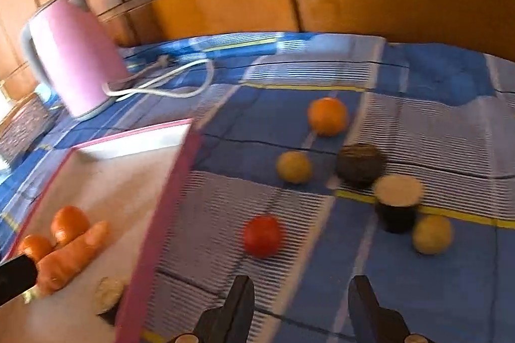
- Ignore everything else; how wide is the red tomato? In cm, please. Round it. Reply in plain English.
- I'd estimate 3 centimeters.
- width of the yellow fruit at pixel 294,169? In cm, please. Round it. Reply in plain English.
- It measures about 3 centimeters.
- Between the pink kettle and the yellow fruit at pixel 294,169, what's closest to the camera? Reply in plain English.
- Looks like the yellow fruit.
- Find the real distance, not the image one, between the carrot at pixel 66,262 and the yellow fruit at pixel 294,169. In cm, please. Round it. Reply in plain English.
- Somewhere around 21 centimeters.
